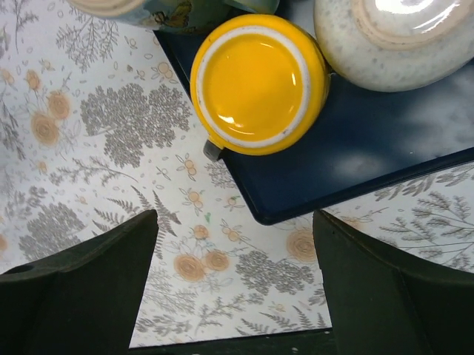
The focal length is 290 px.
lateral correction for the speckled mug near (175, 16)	Left: 3.8 cm.
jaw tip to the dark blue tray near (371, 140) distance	15.4 cm.
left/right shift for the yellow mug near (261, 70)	Right: 1.5 cm.
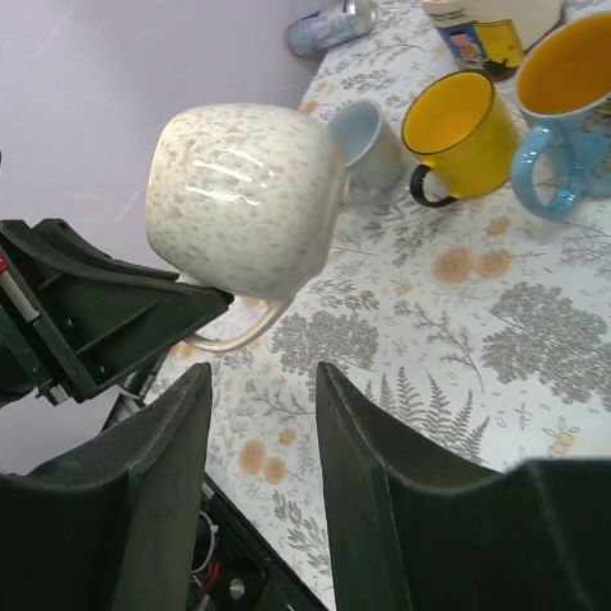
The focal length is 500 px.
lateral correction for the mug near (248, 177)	Left: 0.7 cm.
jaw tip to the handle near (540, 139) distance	31.7 cm.
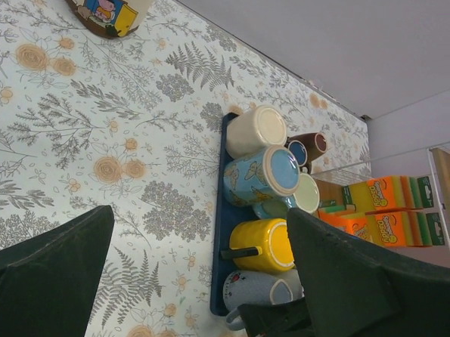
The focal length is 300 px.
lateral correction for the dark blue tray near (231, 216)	Right: 5.1 cm.
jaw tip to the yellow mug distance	32.5 cm.
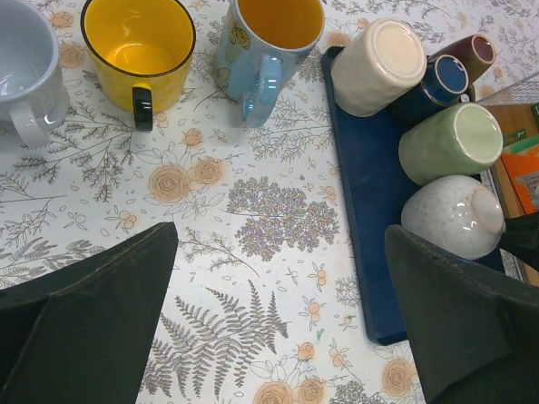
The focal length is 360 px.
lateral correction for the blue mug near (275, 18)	Left: 0.8 cm.
